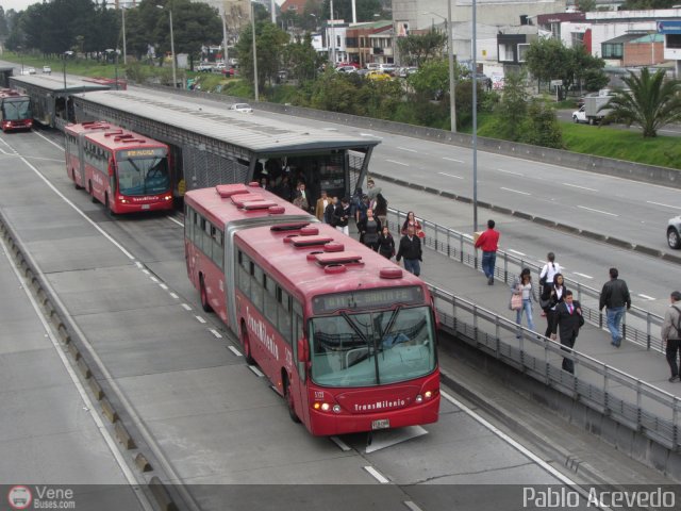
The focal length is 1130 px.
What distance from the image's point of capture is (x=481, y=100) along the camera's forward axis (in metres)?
75.7

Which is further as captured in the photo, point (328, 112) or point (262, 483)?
point (328, 112)

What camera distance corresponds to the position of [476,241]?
25938 millimetres

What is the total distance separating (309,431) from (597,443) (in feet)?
14.0

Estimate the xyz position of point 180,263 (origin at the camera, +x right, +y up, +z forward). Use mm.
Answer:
(-4580, -228, 32406)

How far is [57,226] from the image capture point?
39.9 m

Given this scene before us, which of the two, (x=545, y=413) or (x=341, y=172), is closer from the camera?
(x=545, y=413)

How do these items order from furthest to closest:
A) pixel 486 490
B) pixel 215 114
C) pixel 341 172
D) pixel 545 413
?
pixel 215 114
pixel 341 172
pixel 545 413
pixel 486 490

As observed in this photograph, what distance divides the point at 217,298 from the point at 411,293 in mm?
8185

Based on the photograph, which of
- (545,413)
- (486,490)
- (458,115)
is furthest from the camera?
(458,115)

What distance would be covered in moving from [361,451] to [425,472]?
1267 mm

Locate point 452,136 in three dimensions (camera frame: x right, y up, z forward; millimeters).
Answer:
(6347, 6708, 64062)

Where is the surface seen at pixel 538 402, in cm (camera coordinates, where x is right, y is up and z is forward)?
(321, -239, 1834)

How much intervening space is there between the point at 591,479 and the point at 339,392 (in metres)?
3.68

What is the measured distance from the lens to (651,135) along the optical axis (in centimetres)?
5809

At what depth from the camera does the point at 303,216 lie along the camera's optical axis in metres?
22.9

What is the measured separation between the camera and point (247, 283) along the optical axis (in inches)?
819

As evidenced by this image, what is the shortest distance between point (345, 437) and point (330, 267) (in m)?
2.60

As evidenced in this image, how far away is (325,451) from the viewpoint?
1666cm

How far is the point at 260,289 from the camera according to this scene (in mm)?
19656

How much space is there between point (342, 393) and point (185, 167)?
23.4m

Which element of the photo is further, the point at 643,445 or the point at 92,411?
the point at 92,411

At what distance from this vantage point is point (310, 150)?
107 feet
